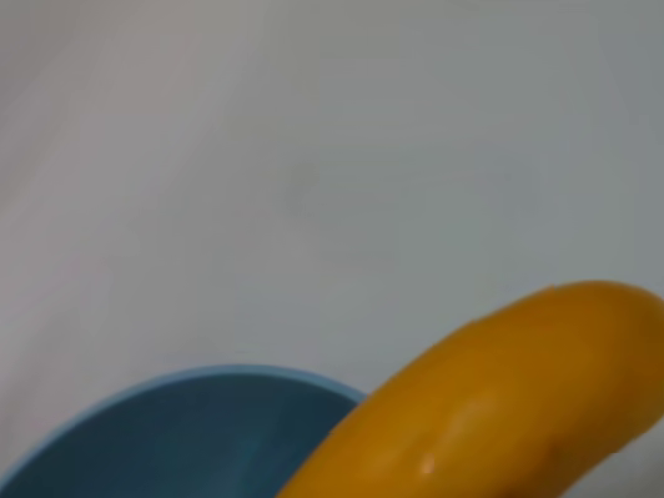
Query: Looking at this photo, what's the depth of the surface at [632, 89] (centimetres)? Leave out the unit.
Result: 32.6
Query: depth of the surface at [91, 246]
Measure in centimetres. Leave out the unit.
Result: 33.3
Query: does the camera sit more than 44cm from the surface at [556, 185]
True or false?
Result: False.
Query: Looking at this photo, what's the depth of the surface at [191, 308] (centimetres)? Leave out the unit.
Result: 30.7
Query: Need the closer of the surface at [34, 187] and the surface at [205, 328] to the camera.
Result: surface at [205, 328]
